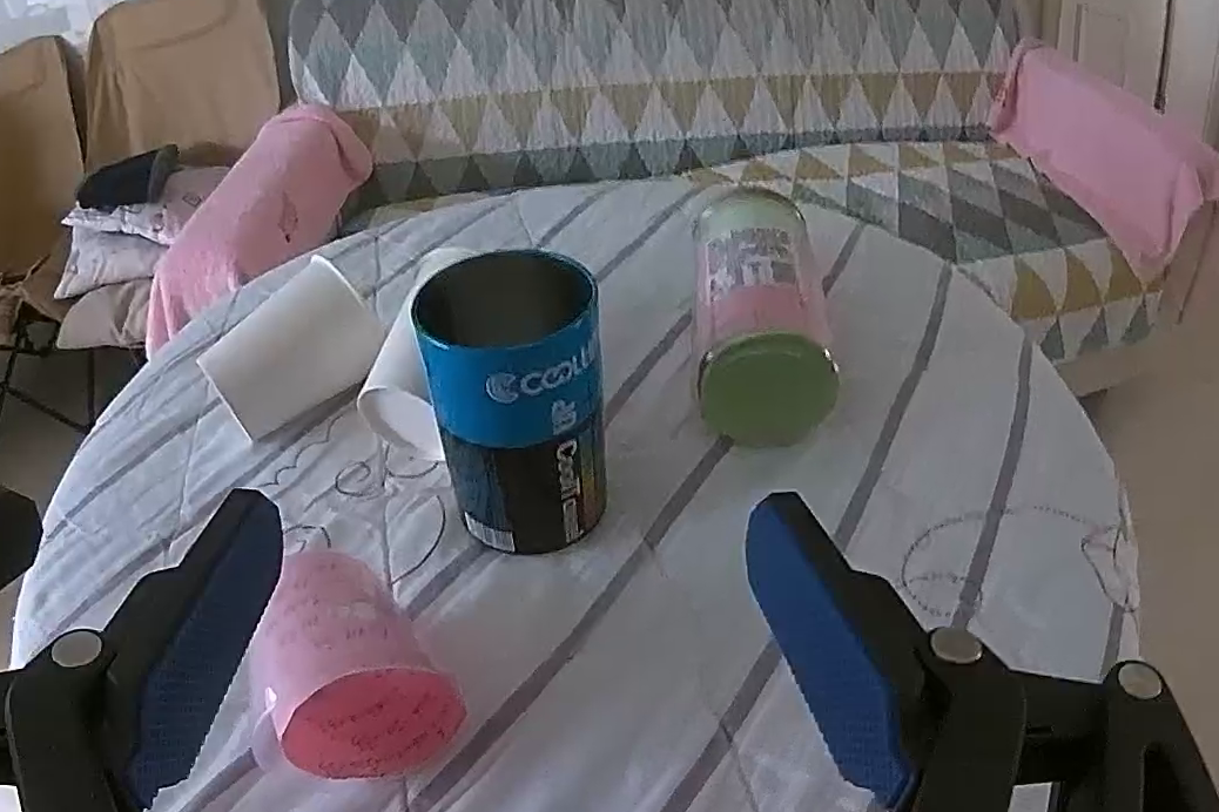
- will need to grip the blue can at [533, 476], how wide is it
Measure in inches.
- 2.3 inches
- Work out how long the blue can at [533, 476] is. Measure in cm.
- 12.0 centimeters
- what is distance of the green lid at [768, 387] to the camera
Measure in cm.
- 29.6 centimeters
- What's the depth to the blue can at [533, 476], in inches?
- 10.3 inches
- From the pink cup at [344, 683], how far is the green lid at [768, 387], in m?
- 0.207 meters
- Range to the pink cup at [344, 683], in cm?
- 18.6 centimeters
